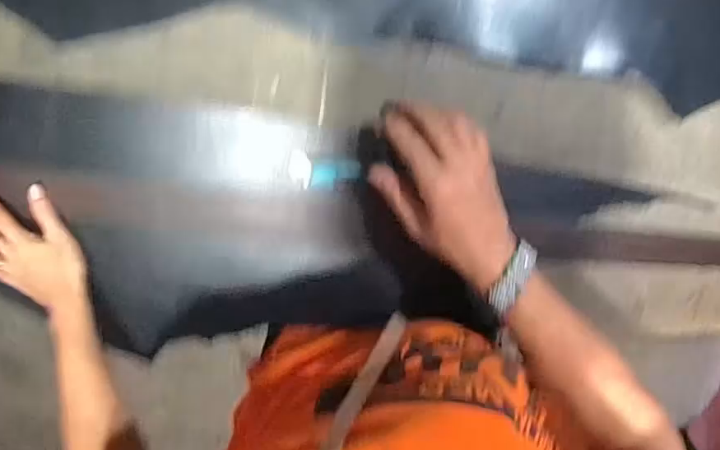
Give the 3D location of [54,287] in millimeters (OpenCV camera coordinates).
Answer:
(-316, 70, 455)

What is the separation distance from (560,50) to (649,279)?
323mm

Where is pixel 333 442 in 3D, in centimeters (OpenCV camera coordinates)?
(-1.3, 11.8, 25.7)

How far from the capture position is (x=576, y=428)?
35.5 cm

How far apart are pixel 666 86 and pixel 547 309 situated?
1.054 feet

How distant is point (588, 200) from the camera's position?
540 millimetres

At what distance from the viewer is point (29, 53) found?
439mm

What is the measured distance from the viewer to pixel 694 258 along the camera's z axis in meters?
0.577

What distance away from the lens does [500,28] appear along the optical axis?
0.463 meters

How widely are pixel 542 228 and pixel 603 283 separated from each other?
125 millimetres

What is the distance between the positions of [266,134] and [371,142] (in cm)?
10.4

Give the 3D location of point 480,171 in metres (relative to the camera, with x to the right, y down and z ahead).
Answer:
(0.105, -0.046, 0.428)

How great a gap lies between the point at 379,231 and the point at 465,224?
0.135 metres

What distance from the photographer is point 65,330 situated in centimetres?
44.5

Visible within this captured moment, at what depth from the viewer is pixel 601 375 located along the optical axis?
0.365m

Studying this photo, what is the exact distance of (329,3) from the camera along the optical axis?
1.483ft

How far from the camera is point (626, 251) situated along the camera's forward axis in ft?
1.854
